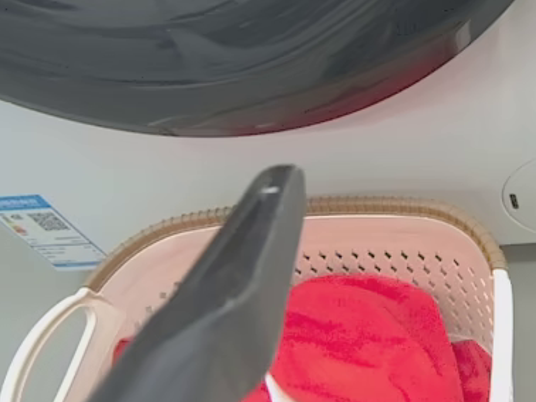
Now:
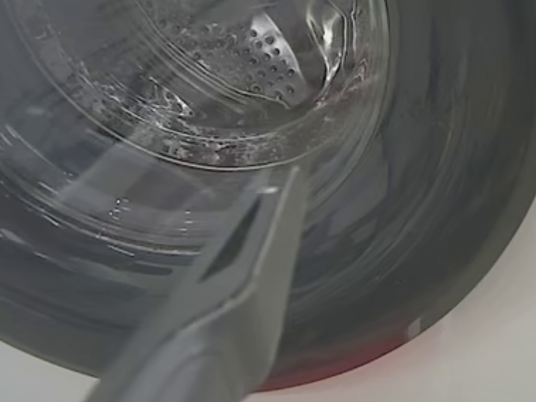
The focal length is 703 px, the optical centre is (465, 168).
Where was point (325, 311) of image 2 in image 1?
[351, 26]
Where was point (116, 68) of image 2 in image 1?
out of view
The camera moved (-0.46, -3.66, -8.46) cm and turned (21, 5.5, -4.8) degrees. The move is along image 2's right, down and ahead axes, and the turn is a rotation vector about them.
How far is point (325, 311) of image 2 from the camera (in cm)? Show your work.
Same point in image 1: (351, 26)
Lens distortion: small
Corrected for the turn = (351, 26) rotated by (-21, -5.5, 4.8) degrees = (283, 274)
Parallax in x = 283 − 325 = -42 px
Pixels from centre = 283 − 465 = -182 px
Depth = (focal length × move right − pixels from centre × move ahead) / parallax = (703 × (-0.46) − (-182) × (-8.46)) / (-42) = (-323.38 − 1539.72) / (-42) = -1863.1 / (-42) = 44.4 cm
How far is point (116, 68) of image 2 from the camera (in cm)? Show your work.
Same point in image 1: out of view, so can't triangulate
Depth by eye ≈ 46.7 cm
